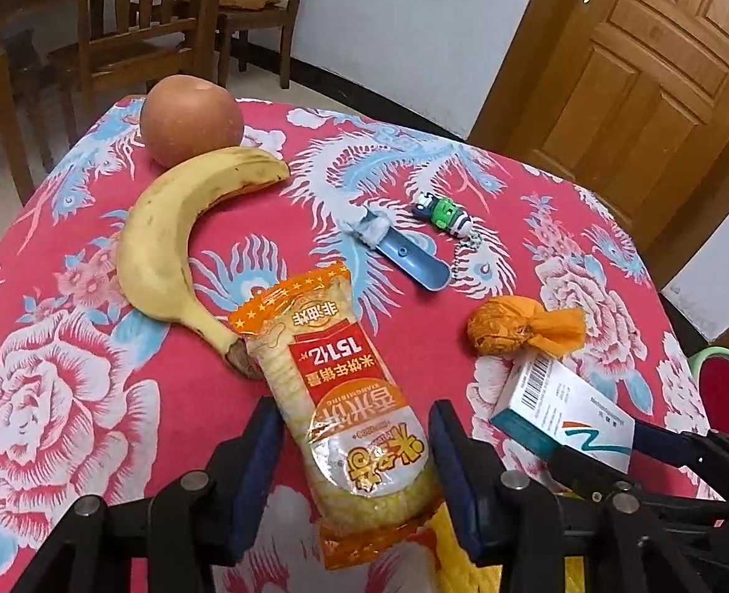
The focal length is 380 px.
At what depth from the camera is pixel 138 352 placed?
0.514ft

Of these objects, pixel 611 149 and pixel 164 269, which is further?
pixel 611 149

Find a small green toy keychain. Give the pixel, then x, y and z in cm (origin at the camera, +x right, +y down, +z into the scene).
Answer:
[442, 212], at (5.5, -5.9, 26.1)

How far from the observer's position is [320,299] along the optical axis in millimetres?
131

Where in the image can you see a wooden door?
(657,41)

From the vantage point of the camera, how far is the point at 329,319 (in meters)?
0.13

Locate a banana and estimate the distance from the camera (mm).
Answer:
(171,246), 166 mm

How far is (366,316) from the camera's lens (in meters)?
0.20

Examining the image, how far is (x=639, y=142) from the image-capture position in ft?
3.68

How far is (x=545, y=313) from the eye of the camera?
199mm

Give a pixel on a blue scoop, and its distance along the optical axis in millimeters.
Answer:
[408, 259], 229 millimeters

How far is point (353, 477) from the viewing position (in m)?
0.10

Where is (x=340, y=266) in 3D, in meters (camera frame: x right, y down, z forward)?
(-0.009, -0.012, 0.148)

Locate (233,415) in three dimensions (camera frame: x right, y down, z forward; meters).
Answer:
(-0.056, 0.051, 0.153)

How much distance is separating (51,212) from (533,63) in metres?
1.49

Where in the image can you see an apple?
(193, 119)

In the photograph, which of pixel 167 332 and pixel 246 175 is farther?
pixel 246 175

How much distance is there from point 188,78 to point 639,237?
1.70 meters

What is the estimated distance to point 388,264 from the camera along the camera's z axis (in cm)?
23.5

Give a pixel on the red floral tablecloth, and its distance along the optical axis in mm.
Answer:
[53,408], 126 mm

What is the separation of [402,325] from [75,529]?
179mm
